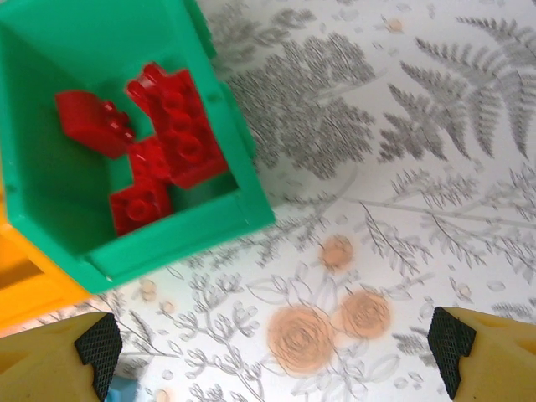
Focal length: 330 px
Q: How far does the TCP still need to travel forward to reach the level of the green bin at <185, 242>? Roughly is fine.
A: Looks like 3 in.
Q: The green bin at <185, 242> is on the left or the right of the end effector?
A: Left, no doubt.
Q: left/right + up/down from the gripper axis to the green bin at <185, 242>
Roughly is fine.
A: It's 2 in left and 1 in down.
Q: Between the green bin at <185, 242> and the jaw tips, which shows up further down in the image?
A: In the image, the jaw tips appear further down.
